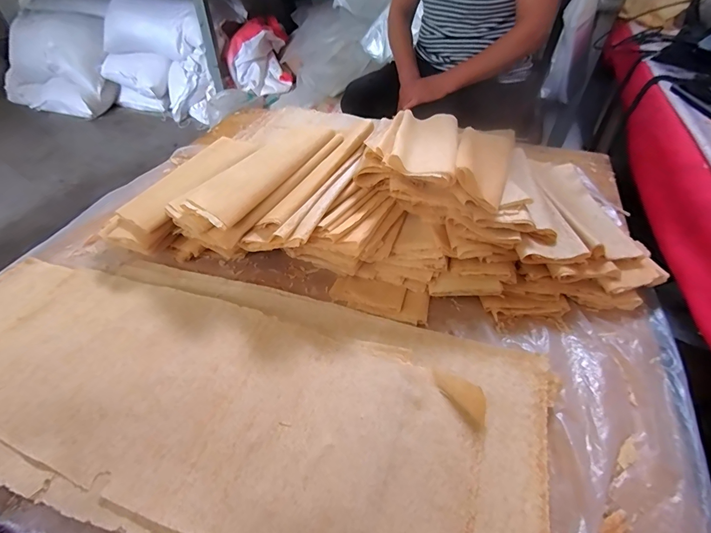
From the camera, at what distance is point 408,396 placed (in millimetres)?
446

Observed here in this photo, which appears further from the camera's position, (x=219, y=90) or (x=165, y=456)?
(x=219, y=90)

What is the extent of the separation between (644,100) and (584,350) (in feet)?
2.356

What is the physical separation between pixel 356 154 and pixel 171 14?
184.7 cm

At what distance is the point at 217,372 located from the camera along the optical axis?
0.466 m

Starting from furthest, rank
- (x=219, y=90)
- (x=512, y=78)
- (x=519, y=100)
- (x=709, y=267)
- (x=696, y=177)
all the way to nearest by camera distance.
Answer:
(x=219, y=90) > (x=519, y=100) > (x=512, y=78) > (x=696, y=177) > (x=709, y=267)

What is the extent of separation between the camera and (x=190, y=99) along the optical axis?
79.89 inches

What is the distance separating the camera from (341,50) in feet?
5.629

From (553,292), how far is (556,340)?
7.5 centimetres

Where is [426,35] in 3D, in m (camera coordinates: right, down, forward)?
(0.210, -0.678, 1.064)

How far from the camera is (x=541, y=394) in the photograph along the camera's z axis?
1.428 ft

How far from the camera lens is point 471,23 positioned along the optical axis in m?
0.988

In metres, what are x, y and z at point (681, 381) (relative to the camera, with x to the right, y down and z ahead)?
(0.402, 0.142, 0.447)

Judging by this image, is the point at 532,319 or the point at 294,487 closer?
the point at 294,487

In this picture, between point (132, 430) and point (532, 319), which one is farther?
point (532, 319)

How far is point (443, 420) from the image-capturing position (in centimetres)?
42.7

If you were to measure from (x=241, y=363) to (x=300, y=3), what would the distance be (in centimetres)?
209.2

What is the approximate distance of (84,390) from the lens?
450 millimetres

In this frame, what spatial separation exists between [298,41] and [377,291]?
1.833 m

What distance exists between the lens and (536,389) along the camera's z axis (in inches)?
17.41

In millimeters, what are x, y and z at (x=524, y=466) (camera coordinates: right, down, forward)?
(181, 214, 388)

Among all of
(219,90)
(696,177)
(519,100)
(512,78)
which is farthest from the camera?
(219,90)

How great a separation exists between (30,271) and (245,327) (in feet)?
1.330
